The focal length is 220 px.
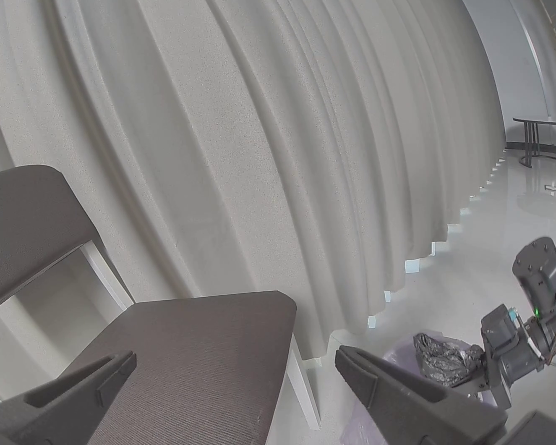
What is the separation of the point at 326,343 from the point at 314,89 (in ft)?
2.195

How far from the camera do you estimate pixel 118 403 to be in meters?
0.158

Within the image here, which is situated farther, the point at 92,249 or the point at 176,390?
the point at 92,249

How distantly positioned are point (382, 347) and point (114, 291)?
0.778m

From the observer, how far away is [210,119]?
1.364 feet

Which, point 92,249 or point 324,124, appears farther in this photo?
point 324,124

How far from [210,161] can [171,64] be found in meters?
0.234

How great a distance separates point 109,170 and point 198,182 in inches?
7.55

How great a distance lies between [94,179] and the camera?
1.075 ft

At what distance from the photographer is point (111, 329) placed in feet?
1.026

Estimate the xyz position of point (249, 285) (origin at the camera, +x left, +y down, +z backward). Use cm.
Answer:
(6.9, 15.7, -52.7)

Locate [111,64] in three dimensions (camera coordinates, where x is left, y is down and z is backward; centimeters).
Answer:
(27.3, -29.4, -27.0)

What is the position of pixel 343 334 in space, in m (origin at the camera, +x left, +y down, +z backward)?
(-0.238, 0.371, -0.691)

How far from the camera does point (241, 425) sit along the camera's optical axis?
0.138 meters

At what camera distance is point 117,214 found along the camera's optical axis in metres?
0.355

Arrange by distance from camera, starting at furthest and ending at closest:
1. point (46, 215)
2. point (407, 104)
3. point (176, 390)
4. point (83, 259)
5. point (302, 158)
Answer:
point (407, 104) → point (302, 158) → point (83, 259) → point (46, 215) → point (176, 390)

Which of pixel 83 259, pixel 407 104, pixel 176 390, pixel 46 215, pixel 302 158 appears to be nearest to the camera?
pixel 176 390

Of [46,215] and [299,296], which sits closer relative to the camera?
[46,215]

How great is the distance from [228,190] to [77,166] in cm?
31.8

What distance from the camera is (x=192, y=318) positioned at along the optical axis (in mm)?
300

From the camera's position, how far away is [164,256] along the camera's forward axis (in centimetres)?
40.1

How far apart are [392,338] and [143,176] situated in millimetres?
815

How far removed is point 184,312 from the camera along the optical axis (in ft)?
1.052
